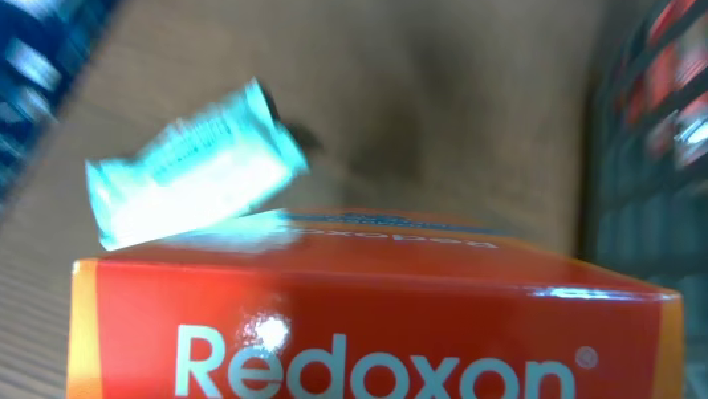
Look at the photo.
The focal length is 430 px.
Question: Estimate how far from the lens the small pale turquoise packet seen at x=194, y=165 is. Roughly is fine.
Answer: roughly 24 cm

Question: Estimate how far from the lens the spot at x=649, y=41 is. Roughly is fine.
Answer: roughly 22 cm

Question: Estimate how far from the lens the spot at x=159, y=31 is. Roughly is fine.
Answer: roughly 30 cm

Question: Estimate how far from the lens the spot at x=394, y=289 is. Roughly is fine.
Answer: roughly 5 cm

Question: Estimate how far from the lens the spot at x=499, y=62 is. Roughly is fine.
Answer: roughly 30 cm

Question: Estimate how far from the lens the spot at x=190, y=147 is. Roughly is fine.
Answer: roughly 25 cm

